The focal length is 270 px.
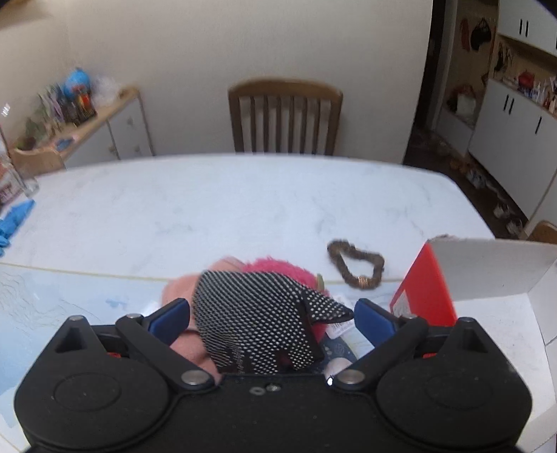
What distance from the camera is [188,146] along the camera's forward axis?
45.38 inches

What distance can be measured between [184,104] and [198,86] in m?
0.104

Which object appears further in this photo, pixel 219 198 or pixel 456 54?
pixel 456 54

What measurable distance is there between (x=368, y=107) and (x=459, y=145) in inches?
61.80

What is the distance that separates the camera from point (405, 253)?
0.341m

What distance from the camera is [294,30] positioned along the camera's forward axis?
816 millimetres

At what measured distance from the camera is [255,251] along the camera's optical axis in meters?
0.343

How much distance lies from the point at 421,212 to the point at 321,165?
206mm

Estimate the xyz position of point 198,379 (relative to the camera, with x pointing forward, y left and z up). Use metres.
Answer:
(0.056, 0.020, -0.038)

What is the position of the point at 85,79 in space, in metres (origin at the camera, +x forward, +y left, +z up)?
(0.771, 0.809, 0.636)

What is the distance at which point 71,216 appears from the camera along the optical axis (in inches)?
15.59

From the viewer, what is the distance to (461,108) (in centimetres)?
189.8

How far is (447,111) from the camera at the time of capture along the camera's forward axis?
202.2cm

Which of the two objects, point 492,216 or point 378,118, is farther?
point 492,216

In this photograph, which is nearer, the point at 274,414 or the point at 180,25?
the point at 274,414

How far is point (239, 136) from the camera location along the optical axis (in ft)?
3.436

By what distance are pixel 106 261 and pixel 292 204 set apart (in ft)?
0.971

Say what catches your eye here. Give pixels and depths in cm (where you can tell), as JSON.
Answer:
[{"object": "white marble table", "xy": [208, 210], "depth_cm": 40.1}, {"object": "brown bead bracelet", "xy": [356, 264]}, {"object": "pink plush ball", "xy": [280, 265]}, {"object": "blue map mat", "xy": [49, 299]}, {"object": "pale pink cloth", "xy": [181, 291]}]
